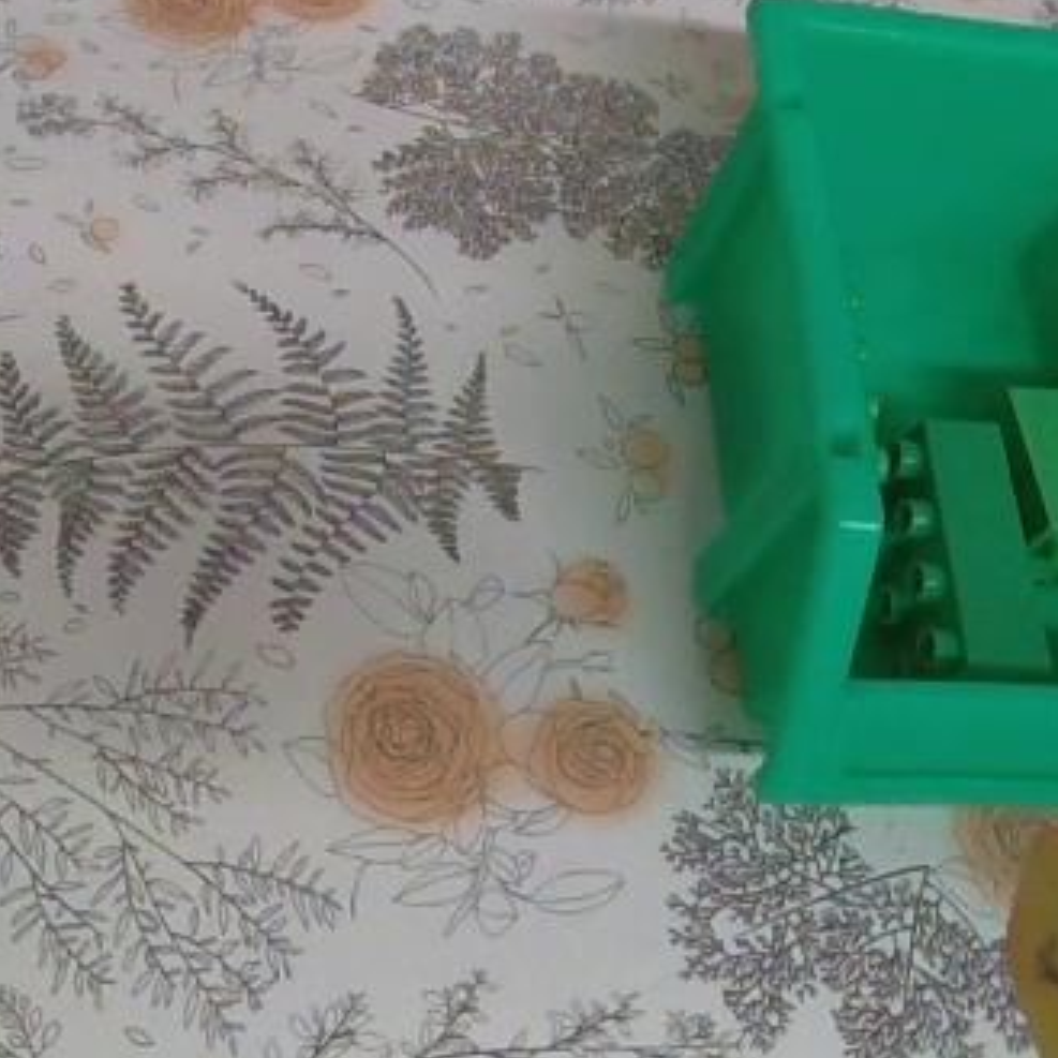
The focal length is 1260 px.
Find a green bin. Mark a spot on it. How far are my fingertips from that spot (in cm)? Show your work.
Where the fingertips would meet: at (385, 904), depth ≈ 9.4 cm
Green bin: at (834, 541), depth ≈ 23.5 cm
Ahead = object depth - fingertip depth = 23.5 - 9.4 = 14.1 cm
Right of the fingertips ≈ 8.7 cm
Down from the fingertips ≈ -1.6 cm
Straight-line distance = sqrt(ahead^2 + right^2 + down^2) = sqrt(14.1^2 + 8.7^2 + (-1.6)^2) = 16.6 cm
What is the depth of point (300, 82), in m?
0.377
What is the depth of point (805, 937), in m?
0.272
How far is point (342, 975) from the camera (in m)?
0.259
